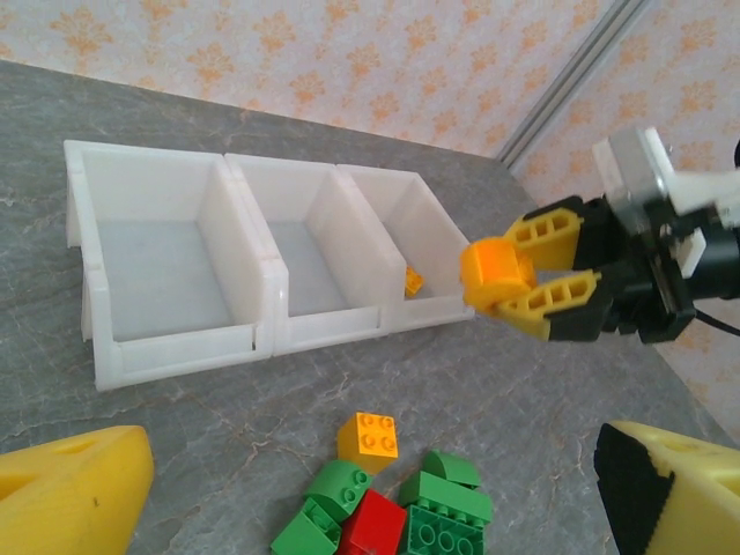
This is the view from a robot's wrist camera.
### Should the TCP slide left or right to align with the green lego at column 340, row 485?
Left.

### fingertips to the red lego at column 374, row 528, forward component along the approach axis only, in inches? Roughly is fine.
5 in.

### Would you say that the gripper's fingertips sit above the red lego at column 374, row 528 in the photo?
Yes.

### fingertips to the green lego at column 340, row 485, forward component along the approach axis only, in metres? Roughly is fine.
0.15 m.

